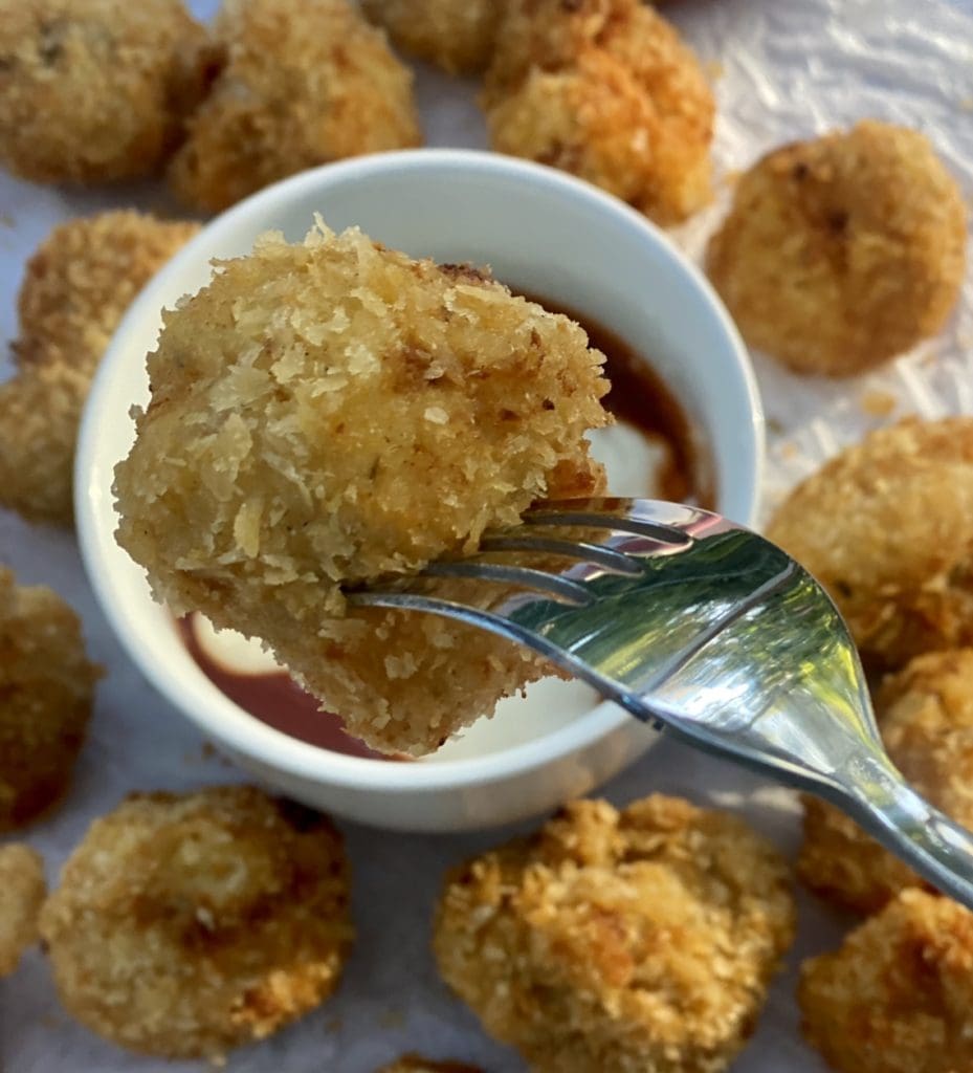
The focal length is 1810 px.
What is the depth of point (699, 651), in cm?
15.8
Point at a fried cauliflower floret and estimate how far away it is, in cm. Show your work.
Position in the image: (352, 465)
Edges: (352, 731), (369, 242)
Span in the image = sqrt((369 - 352)**2 + (731 - 242)**2) = 489 px
Real span ~ 4.4 cm
Distance = focal length * real span / span in the image = 1810 * 4.4 / 489 = 16.3 cm
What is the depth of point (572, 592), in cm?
15.9
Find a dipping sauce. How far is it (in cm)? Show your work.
Position in the image: (623, 441)
Edges: (241, 707), (675, 402)
Span in the image = sqrt((675 - 241)**2 + (707 - 402)**2) = 530 px
Real span ~ 6.9 cm
Distance = focal length * real span / span in the image = 1810 * 6.9 / 530 = 23.6 cm
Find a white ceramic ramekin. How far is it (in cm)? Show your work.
Position in the image: (527, 257)
Edges: (291, 793), (554, 171)
Span in the image = sqrt((554 - 291)**2 + (793 - 171)**2) = 675 px
Real span ~ 8.3 cm
Distance = focal length * real span / span in the image = 1810 * 8.3 / 675 = 22.3 cm
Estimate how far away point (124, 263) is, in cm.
24.6
